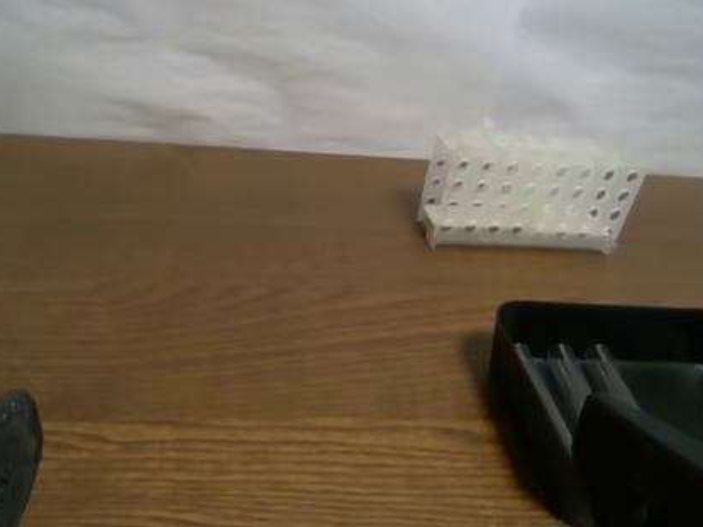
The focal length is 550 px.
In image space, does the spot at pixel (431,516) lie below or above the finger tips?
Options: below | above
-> below
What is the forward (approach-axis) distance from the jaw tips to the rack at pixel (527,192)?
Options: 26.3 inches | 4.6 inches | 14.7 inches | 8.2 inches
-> 14.7 inches
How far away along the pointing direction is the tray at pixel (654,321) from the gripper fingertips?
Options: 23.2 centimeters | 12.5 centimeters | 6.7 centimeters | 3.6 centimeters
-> 23.2 centimeters
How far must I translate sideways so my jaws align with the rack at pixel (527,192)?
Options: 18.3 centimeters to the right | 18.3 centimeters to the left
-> 18.3 centimeters to the right
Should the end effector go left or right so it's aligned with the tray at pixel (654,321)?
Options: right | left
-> right
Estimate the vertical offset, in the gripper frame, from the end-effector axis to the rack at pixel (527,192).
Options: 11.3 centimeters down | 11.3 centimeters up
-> 11.3 centimeters down
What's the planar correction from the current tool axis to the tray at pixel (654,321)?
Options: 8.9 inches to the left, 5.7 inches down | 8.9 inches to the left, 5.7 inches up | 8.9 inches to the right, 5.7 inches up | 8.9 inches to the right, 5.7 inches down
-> 8.9 inches to the right, 5.7 inches down
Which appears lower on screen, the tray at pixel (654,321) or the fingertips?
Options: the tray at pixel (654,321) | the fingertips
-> the fingertips
